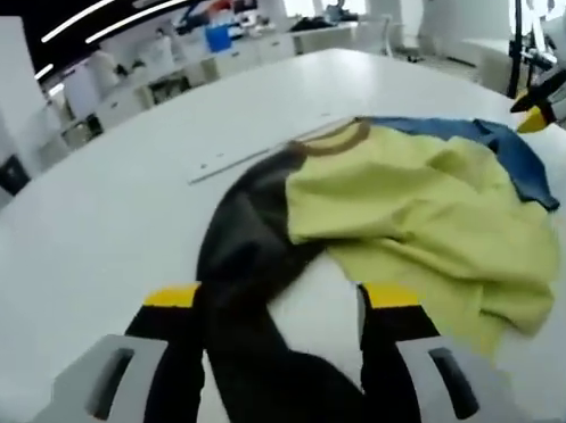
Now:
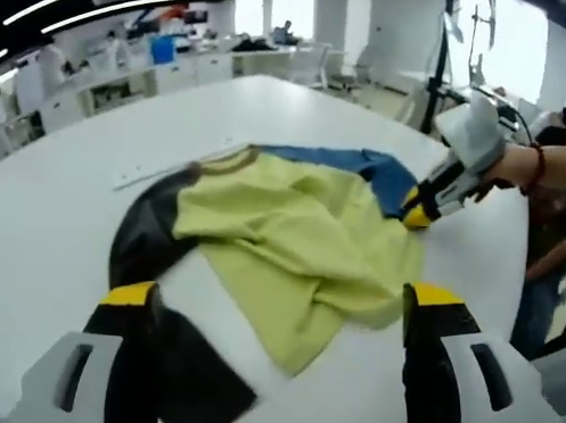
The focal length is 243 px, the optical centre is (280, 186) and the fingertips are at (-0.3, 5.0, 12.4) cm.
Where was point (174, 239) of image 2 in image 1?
[292, 244]
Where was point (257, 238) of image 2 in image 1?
[404, 235]
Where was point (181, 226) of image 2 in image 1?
[298, 226]
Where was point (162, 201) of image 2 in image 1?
[263, 193]
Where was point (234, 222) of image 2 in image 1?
[369, 215]
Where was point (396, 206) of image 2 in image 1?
[531, 186]
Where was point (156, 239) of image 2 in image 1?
[267, 246]
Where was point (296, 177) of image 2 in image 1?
[430, 153]
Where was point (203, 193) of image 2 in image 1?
[318, 179]
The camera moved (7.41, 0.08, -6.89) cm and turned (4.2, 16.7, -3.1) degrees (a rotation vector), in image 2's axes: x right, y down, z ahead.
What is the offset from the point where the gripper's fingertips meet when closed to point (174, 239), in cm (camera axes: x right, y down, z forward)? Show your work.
In image 1: (292, 244)
Lens distortion: too large to triangulate
Depth ≈ 26.1 cm
Right of the camera ≈ -12.4 cm
Down from the camera ≈ 6.2 cm
Offset = (right, down, depth) - fingertips = (-12.4, 6.2, 26.1) - (-0.3, 5.0, 12.4) = (-12.1, 1.2, 13.7) cm
Is that point where the fingertips would close? no
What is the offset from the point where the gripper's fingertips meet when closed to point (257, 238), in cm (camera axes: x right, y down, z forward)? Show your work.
In image 1: (404, 235)
Lens distortion: too large to triangulate
Depth ≈ 27.7 cm
Right of the camera ≈ -2.6 cm
Down from the camera ≈ 6.1 cm
Offset = (right, down, depth) - fingertips = (-2.6, 6.1, 27.7) - (-0.3, 5.0, 12.4) = (-2.3, 1.1, 15.3) cm
Is that point where the fingertips would close? no
